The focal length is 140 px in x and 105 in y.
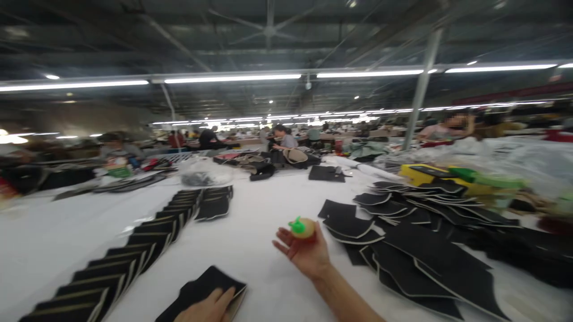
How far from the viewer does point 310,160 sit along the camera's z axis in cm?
133.7

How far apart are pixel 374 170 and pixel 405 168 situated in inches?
7.09

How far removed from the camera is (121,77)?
3.630 ft

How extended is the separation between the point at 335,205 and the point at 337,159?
0.80 m

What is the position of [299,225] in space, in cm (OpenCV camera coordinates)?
(3.0, 16.9, 28.6)

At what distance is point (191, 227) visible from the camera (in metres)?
0.51

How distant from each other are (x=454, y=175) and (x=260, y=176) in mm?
965

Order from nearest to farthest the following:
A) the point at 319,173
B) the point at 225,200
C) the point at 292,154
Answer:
the point at 225,200, the point at 319,173, the point at 292,154

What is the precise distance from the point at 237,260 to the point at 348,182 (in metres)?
0.73

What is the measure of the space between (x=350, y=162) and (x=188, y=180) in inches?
48.22

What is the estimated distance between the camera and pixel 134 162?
1.47 metres

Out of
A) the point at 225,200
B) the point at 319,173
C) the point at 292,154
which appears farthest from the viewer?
the point at 292,154

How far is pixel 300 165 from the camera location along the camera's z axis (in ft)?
3.73

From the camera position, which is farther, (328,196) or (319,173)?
(319,173)

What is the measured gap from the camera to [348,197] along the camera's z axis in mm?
666

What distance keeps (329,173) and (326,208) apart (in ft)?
1.29

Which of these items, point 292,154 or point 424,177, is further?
point 292,154

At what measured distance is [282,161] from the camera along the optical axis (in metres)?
1.10

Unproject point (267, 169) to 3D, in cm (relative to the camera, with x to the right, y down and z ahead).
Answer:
(-12.7, 6.9, 105.2)

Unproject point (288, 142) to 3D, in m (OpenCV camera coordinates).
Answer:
(0.058, -0.406, 2.103)

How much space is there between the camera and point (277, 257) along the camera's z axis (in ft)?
1.21

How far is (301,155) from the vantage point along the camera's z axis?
1119 mm

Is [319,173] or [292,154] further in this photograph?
[292,154]
